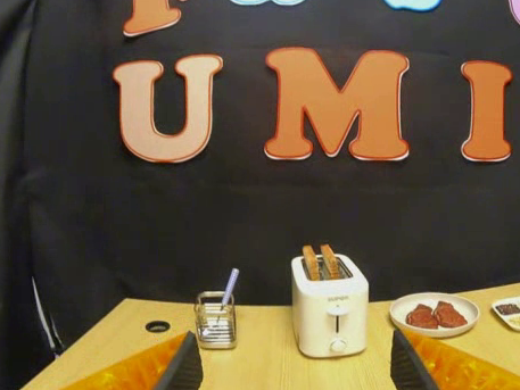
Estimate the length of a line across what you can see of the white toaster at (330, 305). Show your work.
True size ≈ 12.0 cm
Edges: (292, 307), (366, 304)
Size in the image = √((366 - 292)² + (307 - 304)²) = 74 px
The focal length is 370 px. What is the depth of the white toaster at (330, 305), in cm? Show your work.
Distance from the camera = focal length · true size / size in the image = 370 · 12.0 / 74 = 60.0 cm
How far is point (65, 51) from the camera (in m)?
0.82
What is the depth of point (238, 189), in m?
0.84
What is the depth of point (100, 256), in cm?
84.8
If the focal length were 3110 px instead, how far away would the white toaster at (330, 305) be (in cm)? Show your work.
Distance from the camera = focal length · true size / size in the image = 3110 · 12.0 / 74 = 504.3 cm
